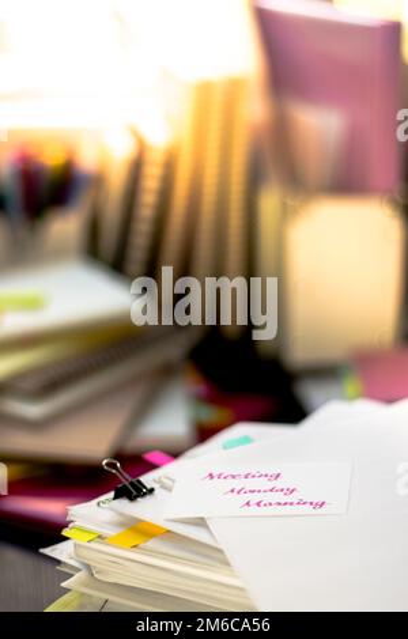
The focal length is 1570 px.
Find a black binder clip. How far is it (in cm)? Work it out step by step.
Position in the image: (127, 484)
Edges: (102, 461), (144, 496)
Apparent span = √((144 − 102)² + (496 − 461)²) = 55 px
Real span ≈ 2.7 cm
Depth = focal length × real span / apparent span = 1570 × 2.7 / 55 = 77.1 cm
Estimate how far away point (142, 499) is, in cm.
76.5
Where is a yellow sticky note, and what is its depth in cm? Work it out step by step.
Position in the image: (136, 534)
Edges: (108, 543), (165, 528)
Apparent span = √((165 − 108)² + (543 − 528)²) = 59 px
Real span ≈ 2.8 cm
Depth = focal length × real span / apparent span = 1570 × 2.8 / 59 = 74.5 cm
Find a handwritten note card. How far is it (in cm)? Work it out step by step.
Position in the image: (260, 490)
Edges: (172, 494), (348, 487)
Apparent span = √((348 − 172)² + (494 − 487)²) = 176 px
Real span ≈ 8.6 cm
Depth = focal length × real span / apparent span = 1570 × 8.6 / 176 = 76.7 cm
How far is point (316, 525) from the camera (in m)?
0.735
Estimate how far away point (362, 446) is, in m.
0.802
